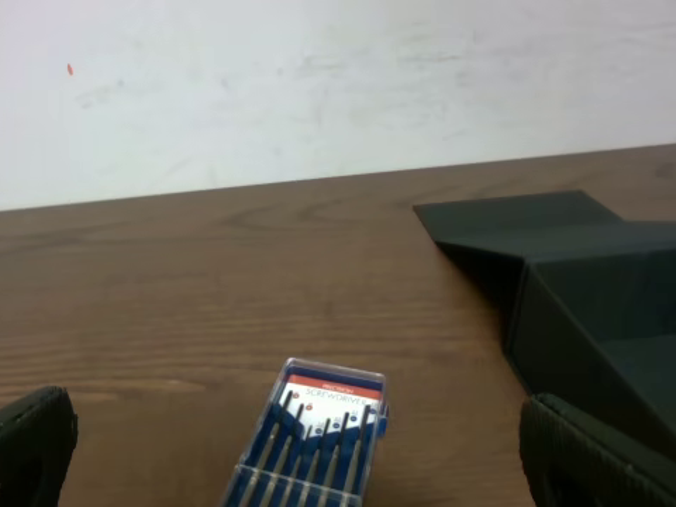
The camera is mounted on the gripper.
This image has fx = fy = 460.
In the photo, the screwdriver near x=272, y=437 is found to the left of the gripper.
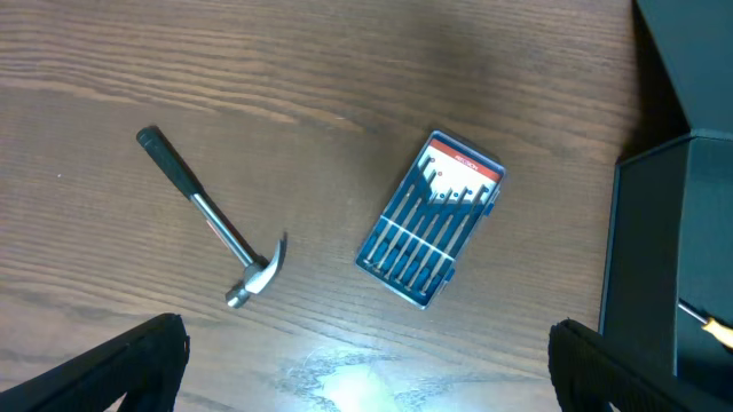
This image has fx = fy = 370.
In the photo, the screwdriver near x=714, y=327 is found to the right of the gripper.
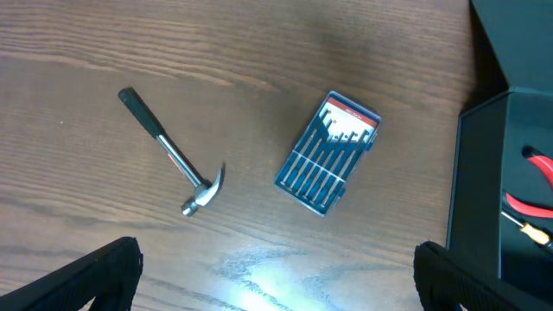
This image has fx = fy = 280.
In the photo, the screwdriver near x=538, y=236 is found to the right of the gripper.
